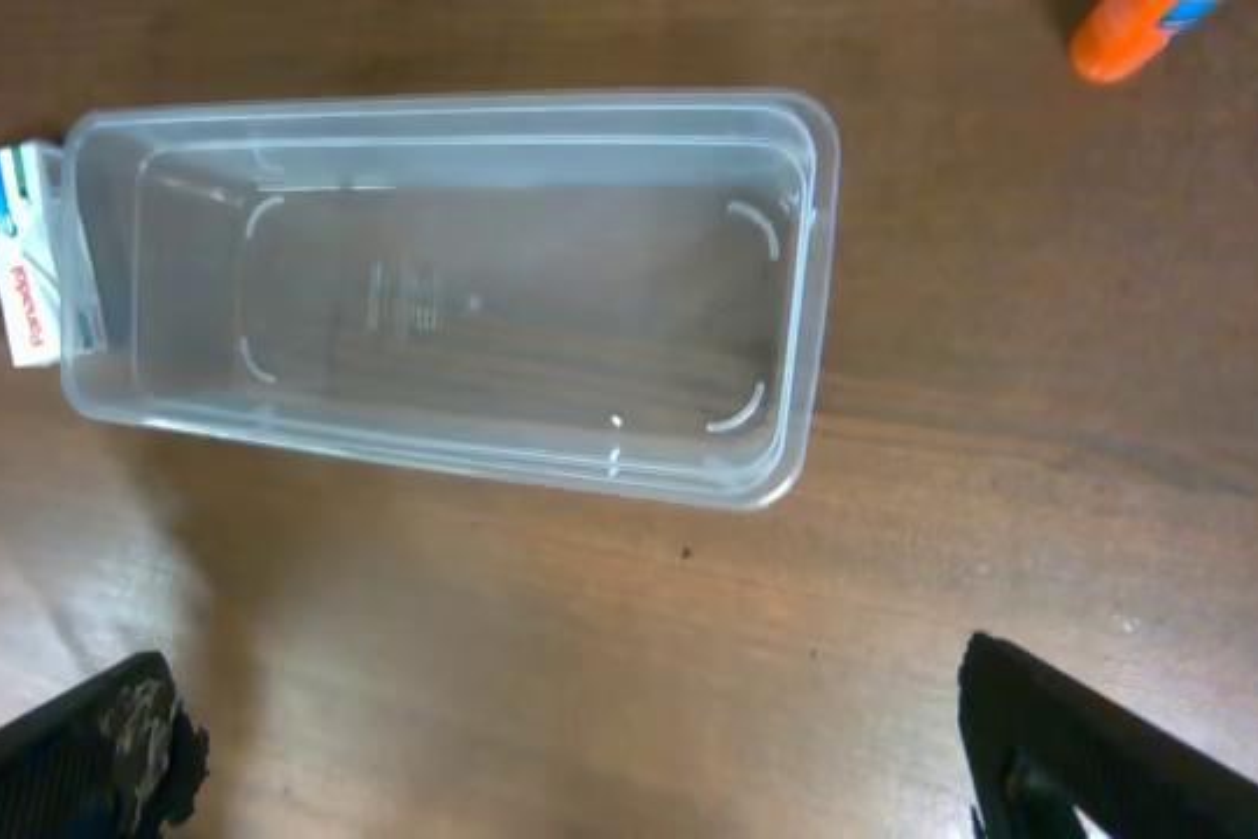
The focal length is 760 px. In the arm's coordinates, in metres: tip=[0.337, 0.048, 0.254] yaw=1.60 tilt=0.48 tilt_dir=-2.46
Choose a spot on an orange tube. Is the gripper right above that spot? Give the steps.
Orange tube: pixel (1112, 59)
Spot straight below the gripper: (691, 500)
Gap right in the picture ~ 0.141 m
Gap up in the picture ~ 0.158 m
Picture right, in the arm's axes = (cos(yaw), sin(yaw)) = (cos(1.60), sin(1.60)) = (-0.029, 1.000)
Picture up, in the arm's axes = (-sin(yaw), cos(yaw)) = (-1.000, -0.029)
Move = gap right * picture right + gap up * picture up = 0.141 * (-0.029, 1.000) + 0.158 * (-1.000, -0.029) = (-0.162, 0.136) m
New position = tip + move = (0.337, 0.048) + (-0.162, 0.136) = (0.175, 0.184) m
Distance to move = sqrt((-0.162)**2 + 0.136**2) = 0.212 m
Lined up (within 0.02 m)? 0.212 >= 0.02, so no
